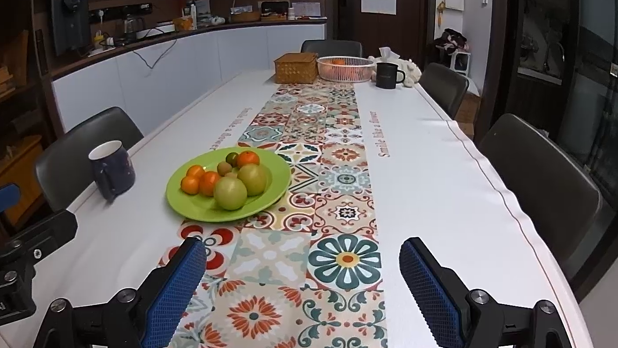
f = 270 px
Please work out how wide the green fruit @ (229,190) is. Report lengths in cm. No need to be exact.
5 centimeters

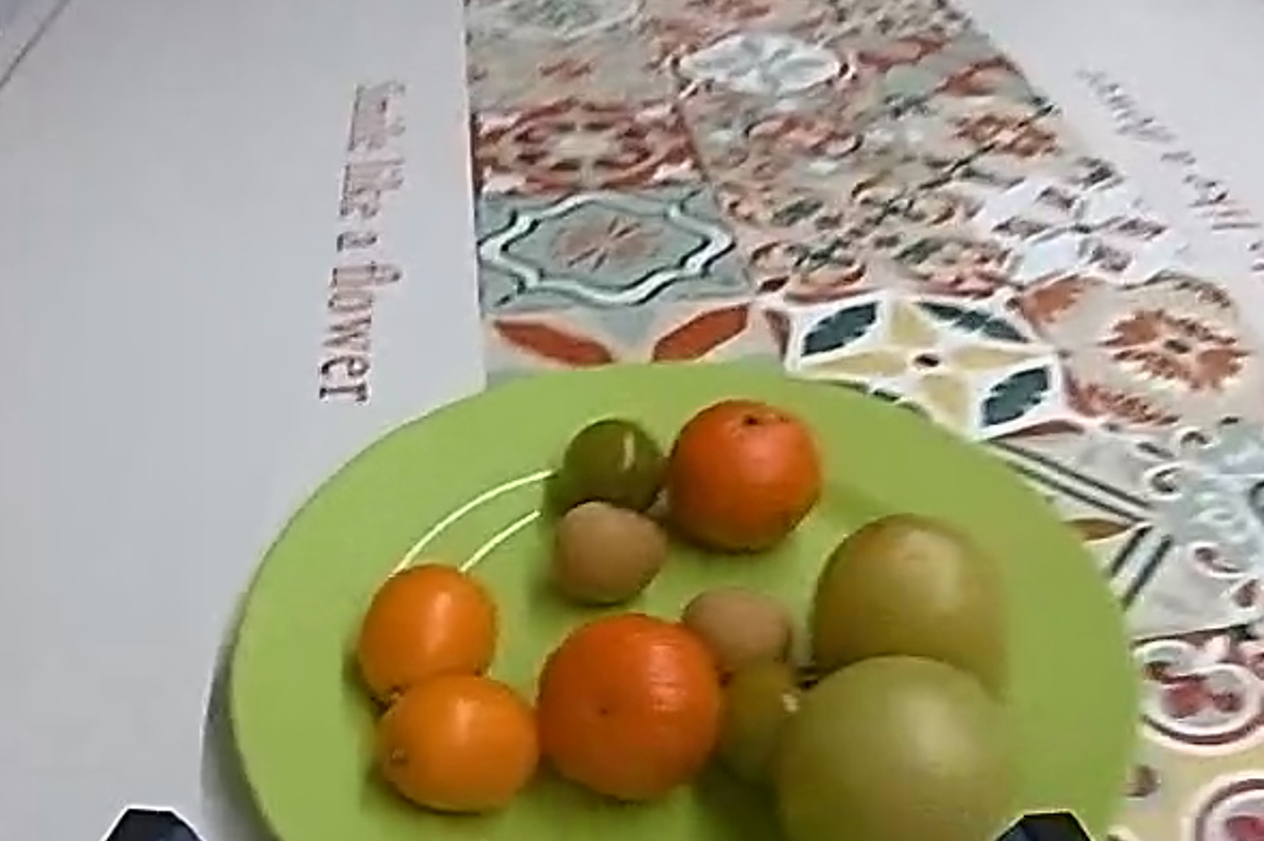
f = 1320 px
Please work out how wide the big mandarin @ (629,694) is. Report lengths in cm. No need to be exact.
4 centimeters

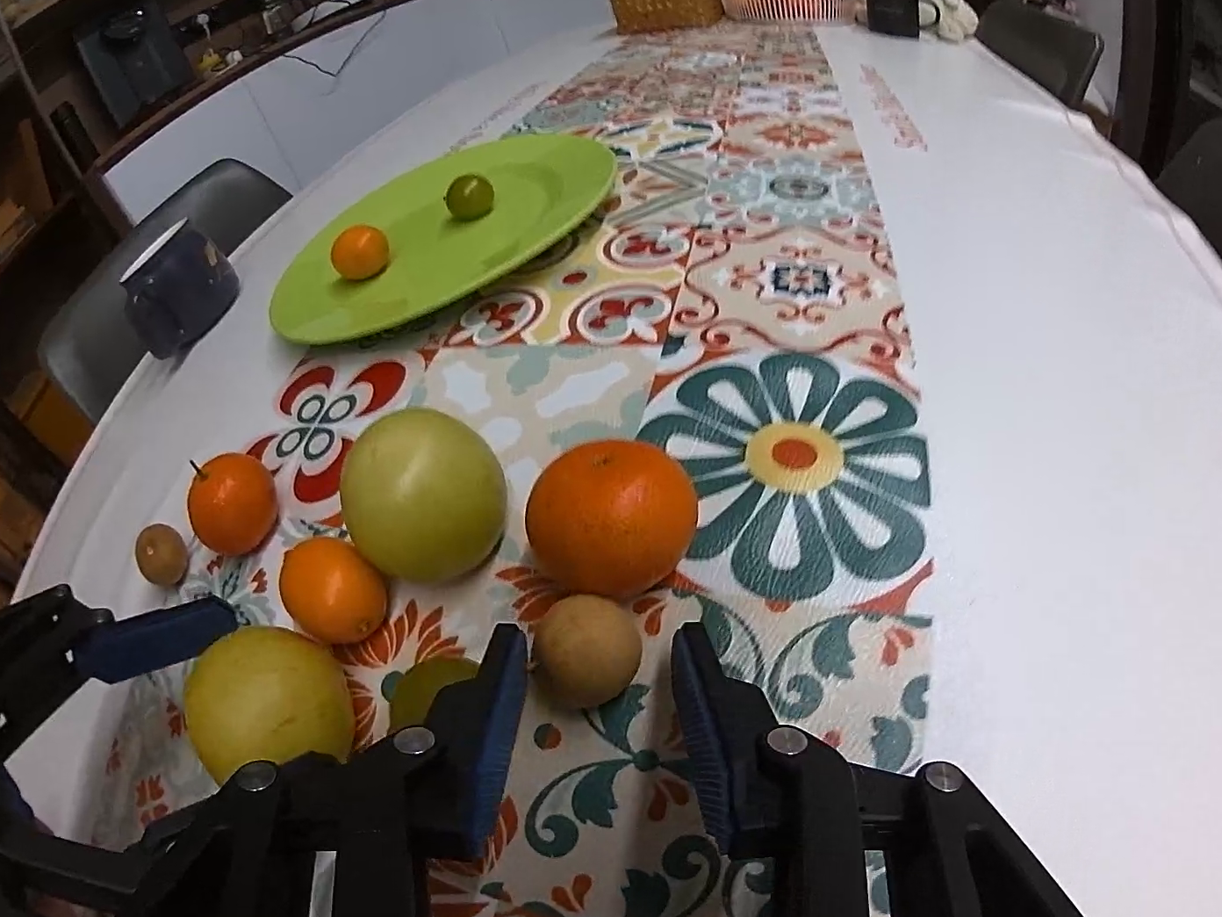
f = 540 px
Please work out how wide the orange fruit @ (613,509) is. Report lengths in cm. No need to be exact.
4 centimeters

